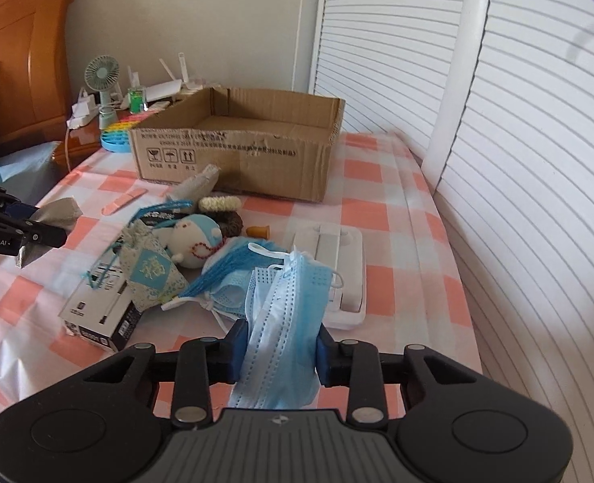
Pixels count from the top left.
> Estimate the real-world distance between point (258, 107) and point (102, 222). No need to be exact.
about 35 cm
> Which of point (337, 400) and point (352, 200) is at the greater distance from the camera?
point (352, 200)
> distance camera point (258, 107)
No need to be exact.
about 52 cm
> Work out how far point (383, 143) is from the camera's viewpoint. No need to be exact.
about 53 cm
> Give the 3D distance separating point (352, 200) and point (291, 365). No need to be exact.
about 28 cm
